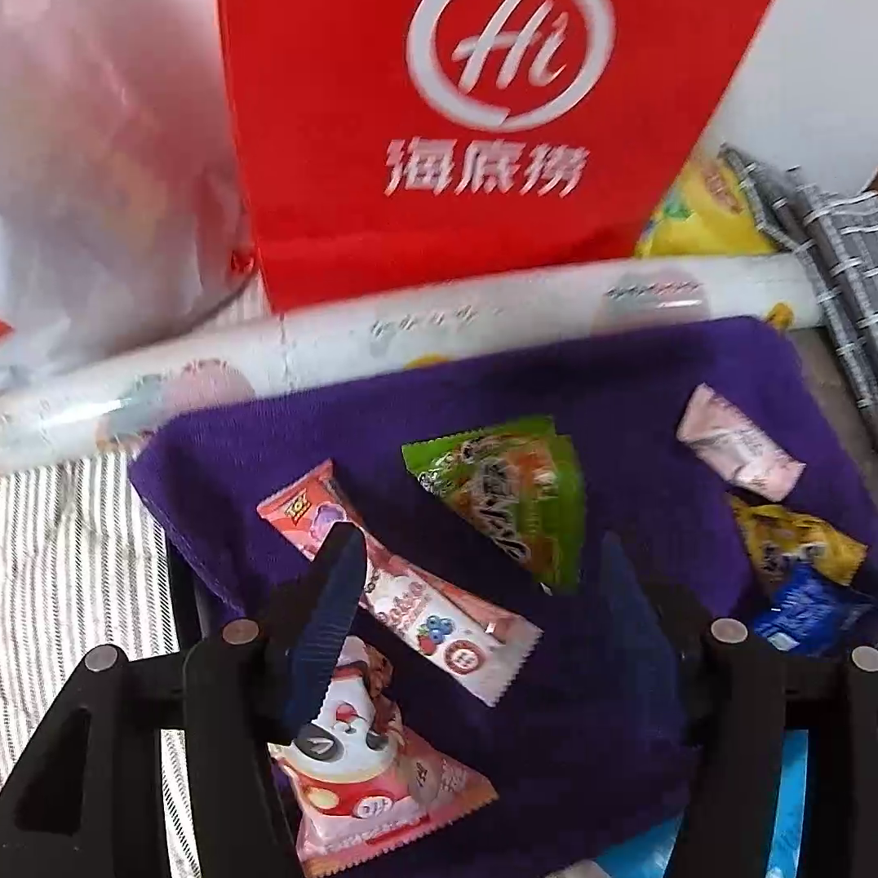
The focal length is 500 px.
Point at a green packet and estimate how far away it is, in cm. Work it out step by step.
Pixel: (510, 492)
Edges: (478, 528), (557, 432)
Size in pixels = sqrt((557 - 478)^2 + (528 - 432)^2) = 124 px
Actual size ≈ 4.8 cm
Distance from the camera = focal length * actual size / size in pixels = 500 * 4.8 / 124 = 19.4 cm
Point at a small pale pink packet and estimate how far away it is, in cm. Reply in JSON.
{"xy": [738, 447], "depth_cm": 23.9}
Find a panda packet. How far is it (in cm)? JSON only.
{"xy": [363, 778], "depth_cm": 11.0}
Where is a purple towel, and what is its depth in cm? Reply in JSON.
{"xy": [575, 696], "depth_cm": 18.0}
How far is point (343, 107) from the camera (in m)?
0.169
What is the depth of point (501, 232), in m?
0.251
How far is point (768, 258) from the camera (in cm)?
30.9
